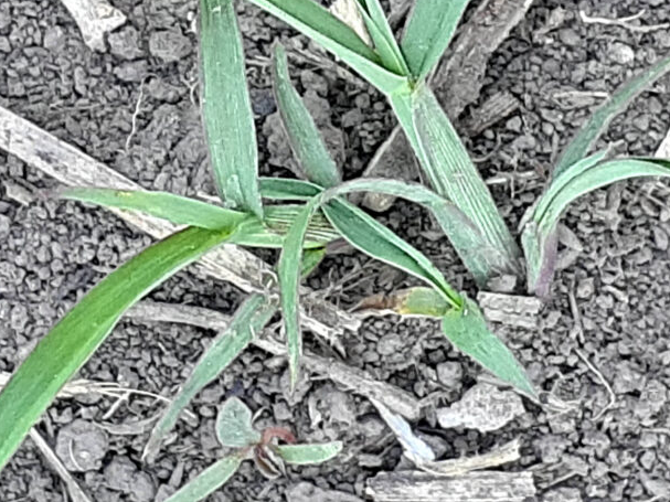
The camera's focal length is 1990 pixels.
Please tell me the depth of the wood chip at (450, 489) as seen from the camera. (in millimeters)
It's about 336 millimeters away.
